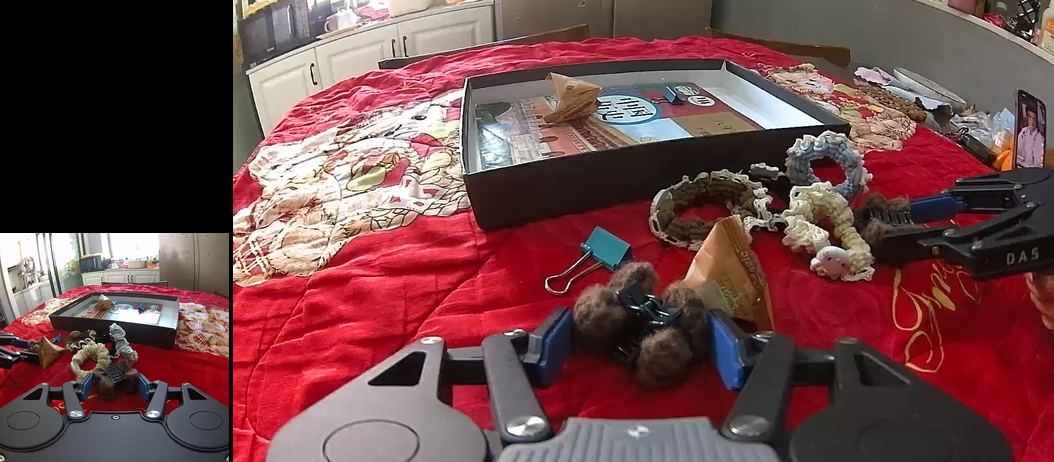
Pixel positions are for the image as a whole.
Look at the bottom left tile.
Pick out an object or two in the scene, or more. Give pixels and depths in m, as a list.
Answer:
- black box (100,326): 0.258 m

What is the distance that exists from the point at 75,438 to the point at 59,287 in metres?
2.162

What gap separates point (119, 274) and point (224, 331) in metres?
1.824

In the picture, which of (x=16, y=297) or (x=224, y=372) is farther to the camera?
(x=16, y=297)

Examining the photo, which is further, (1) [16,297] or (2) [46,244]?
(1) [16,297]

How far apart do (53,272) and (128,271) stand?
3.687 feet

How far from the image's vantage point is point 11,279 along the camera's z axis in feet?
8.328

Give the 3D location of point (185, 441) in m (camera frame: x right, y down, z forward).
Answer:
(0.027, 0.036, 0.035)

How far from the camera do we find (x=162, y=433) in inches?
1.71

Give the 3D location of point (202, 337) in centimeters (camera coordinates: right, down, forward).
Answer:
(18.1, -2.0, 22.7)

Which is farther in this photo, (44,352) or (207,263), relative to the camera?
(207,263)

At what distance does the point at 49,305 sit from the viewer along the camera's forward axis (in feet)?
1.828

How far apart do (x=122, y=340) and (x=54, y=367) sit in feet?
0.414

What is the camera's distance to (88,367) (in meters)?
0.200

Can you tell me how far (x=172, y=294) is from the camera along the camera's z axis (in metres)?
0.494

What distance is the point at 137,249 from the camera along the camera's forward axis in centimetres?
174.1

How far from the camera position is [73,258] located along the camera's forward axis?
6.132 feet

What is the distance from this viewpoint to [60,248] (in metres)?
1.570
